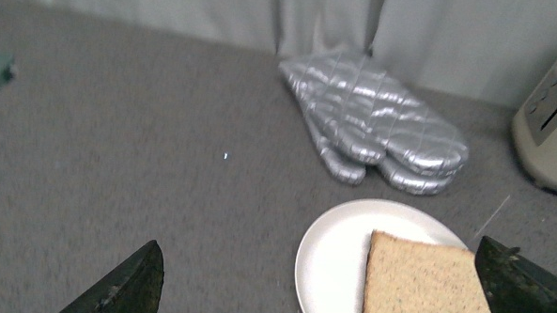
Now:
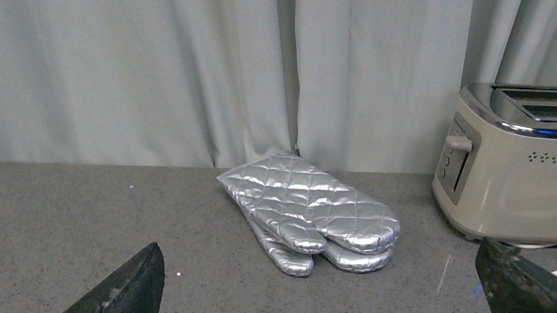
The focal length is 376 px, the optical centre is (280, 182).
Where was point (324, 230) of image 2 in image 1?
[385, 142]
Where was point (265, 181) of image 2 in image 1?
[330, 78]
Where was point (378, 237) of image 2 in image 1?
[442, 161]
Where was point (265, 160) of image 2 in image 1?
[334, 55]
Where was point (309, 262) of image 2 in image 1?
[361, 172]
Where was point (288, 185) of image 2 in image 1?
[354, 87]
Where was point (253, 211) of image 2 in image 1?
[312, 107]
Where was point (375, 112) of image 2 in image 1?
[473, 21]
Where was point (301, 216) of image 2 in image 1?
[363, 122]
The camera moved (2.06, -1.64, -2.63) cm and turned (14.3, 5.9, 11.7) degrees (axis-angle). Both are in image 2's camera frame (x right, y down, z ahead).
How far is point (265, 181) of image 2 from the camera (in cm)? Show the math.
Same point in image 1: (330, 78)
Lens distortion: small
With the camera's turn undone = (330, 78) rotated by (-14.3, -5.9, -11.7) degrees = (278, 170)
Shift in x = 278 - 265 = 13 px
Pixels from centre = 278 - 280 = -2 px
Depth = (focal length * move right - pixels from centre * move ahead) / shift = (376 * 2.06 - (-2) * (-2.63)) / 13 = (774.56 - 5.26) / 13 = 769.3 / 13 = 59.2 cm
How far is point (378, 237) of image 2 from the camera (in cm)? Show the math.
Same point in image 1: (442, 161)
Lens distortion: small
With the camera's turn undone = (442, 161) rotated by (-14.3, -5.9, -11.7) degrees = (401, 226)
Shift in x = 401 - 378 = 23 px
Pixels from centre = 401 - 280 = 121 px
Depth = (focal length * move right - pixels from centre * move ahead) / shift = (376 * 2.06 - 121 * (-2.63)) / 23 = (774.56 - (-318.23)) / 23 = 1092.79 / 23 = 47.5 cm
